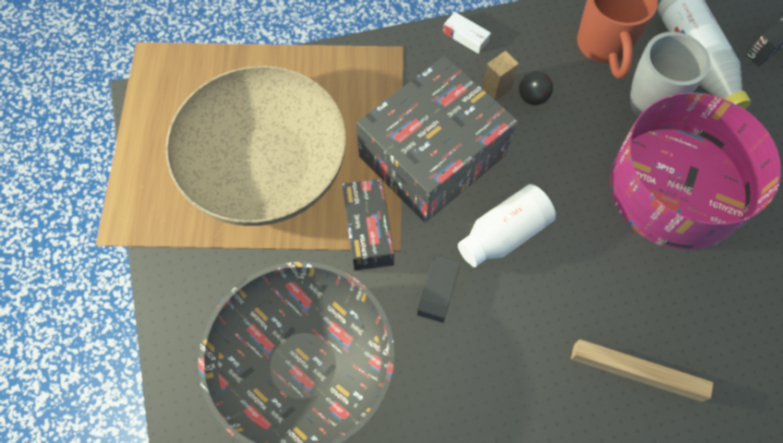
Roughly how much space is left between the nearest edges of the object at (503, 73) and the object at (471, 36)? 0.043 m
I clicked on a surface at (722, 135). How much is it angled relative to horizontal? 88°
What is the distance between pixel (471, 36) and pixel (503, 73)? 0.094 m
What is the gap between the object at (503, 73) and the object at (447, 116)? 0.041 m
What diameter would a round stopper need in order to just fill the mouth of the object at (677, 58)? 0.061 m
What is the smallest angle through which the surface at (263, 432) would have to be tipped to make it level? 48°
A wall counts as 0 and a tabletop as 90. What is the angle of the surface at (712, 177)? 90°
